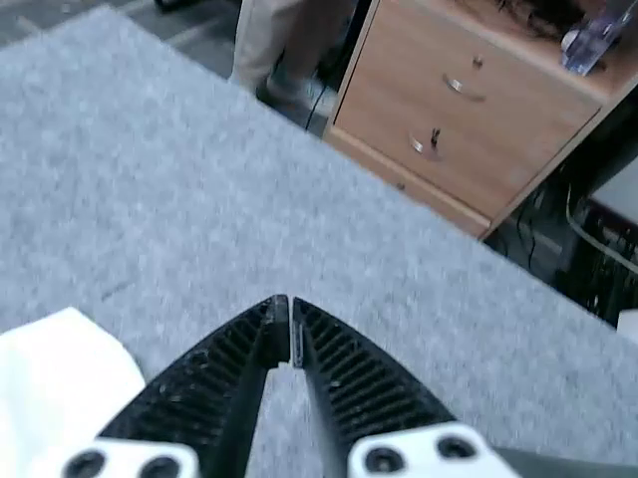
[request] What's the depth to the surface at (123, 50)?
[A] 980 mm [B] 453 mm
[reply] [B]
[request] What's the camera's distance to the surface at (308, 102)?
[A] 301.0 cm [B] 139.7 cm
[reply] [B]
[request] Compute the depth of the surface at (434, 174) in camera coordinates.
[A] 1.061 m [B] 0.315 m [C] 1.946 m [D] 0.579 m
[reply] [A]
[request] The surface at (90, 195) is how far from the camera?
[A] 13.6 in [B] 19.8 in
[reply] [A]
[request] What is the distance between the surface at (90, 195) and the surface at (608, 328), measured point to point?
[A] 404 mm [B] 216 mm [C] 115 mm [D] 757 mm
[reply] [A]
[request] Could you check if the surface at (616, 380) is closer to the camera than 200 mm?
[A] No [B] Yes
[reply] [A]
